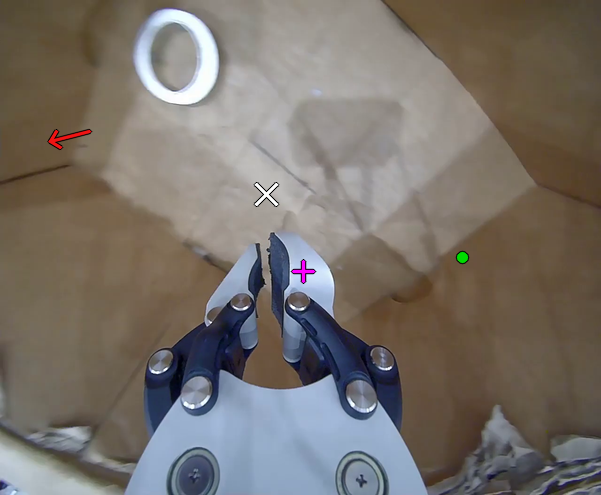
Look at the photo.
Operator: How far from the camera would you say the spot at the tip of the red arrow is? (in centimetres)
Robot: That's 14.8 cm.
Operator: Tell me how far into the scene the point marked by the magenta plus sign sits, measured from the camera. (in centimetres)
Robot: 9.8 cm.
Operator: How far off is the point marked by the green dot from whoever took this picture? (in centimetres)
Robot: The depth is 17.2 cm.
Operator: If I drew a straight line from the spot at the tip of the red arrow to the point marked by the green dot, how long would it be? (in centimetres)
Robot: Close to 31.8 cm.
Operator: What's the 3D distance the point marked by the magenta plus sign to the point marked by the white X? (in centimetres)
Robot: My estimate is 9.3 cm.
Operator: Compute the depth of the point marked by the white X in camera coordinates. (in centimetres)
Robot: The camera is 17.3 cm from the point marked by the white X.
